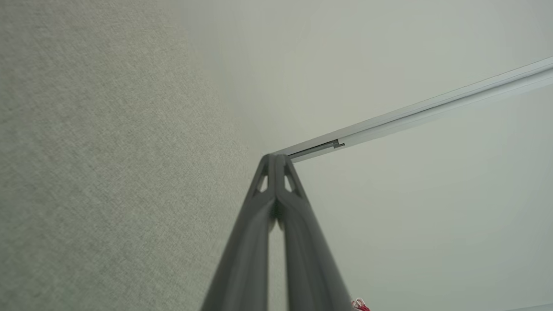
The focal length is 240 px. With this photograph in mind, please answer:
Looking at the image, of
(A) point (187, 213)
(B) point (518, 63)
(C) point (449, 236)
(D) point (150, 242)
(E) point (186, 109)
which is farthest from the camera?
(C) point (449, 236)

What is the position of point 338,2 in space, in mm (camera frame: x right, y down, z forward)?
(153, -377, 550)

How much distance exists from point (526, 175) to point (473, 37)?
0.470 metres

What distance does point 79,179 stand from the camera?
0.156 m

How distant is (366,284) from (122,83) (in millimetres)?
1175

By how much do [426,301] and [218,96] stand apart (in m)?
1.253

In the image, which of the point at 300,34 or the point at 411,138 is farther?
the point at 411,138

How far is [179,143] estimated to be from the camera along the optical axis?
0.250 meters

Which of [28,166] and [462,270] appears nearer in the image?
[28,166]

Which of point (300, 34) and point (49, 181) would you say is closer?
point (49, 181)

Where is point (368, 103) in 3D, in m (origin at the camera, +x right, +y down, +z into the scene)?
(0.264, -0.149, 0.658)

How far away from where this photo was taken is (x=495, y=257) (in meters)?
0.832

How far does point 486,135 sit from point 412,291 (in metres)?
0.742

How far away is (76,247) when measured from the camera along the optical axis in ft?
0.471

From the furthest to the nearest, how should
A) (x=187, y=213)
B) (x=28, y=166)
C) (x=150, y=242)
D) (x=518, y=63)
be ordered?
(x=518, y=63) → (x=187, y=213) → (x=150, y=242) → (x=28, y=166)

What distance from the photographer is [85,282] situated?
14.2 cm

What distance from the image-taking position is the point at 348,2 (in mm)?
547

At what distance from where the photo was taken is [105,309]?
0.485 ft

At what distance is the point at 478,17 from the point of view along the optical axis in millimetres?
518

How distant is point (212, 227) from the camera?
0.253 metres

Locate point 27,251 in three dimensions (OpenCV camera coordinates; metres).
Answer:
(-0.133, 0.052, 0.123)

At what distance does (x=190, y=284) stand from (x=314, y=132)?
23.05 inches
